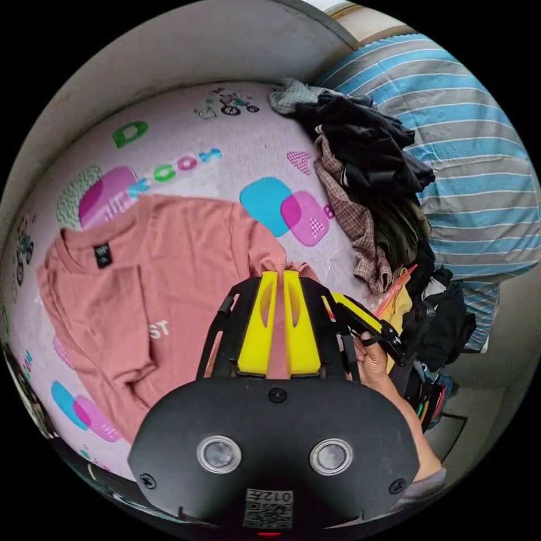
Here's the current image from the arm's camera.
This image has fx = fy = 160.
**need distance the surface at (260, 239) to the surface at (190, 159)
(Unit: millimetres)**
about 226 mm

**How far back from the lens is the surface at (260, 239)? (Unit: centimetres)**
about 27.1 cm

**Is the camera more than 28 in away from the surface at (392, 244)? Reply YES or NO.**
NO

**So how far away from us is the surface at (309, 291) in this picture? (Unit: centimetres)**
about 10.3 cm

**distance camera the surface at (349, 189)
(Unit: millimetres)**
about 348 mm

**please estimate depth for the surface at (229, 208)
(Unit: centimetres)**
about 26.6 cm

